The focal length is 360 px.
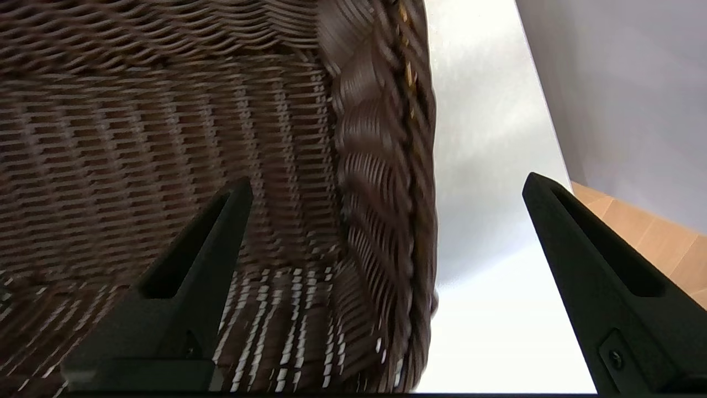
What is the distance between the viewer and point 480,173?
0.835 ft

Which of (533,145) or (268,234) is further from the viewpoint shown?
(533,145)

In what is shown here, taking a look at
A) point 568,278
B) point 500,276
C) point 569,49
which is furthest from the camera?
point 500,276

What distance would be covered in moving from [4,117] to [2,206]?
0.049 metres

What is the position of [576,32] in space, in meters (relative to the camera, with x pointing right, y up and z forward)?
(0.139, 0.105, 0.221)

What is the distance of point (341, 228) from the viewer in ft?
0.670

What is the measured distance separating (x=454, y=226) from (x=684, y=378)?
20.4 centimetres

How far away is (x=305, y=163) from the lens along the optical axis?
0.644ft

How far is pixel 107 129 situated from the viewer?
0.618ft

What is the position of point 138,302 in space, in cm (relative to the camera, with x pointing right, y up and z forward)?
(-4.5, -2.1, 7.3)

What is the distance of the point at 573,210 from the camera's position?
0.335ft

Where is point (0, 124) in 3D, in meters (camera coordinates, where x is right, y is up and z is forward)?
(-0.184, 0.040, 0.185)

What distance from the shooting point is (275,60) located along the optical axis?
183 mm

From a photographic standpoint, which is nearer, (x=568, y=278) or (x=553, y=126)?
(x=568, y=278)

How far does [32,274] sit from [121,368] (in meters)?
0.208

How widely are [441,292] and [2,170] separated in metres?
0.285

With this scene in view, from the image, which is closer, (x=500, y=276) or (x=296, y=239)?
(x=296, y=239)

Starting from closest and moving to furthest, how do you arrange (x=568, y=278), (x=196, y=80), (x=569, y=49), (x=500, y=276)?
(x=568, y=278), (x=196, y=80), (x=569, y=49), (x=500, y=276)

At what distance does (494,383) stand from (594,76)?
9.71 inches

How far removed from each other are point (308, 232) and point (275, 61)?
94 millimetres

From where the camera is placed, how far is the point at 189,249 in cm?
9.2

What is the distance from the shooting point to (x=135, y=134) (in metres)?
0.189

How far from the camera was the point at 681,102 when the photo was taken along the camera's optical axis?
0.581 feet
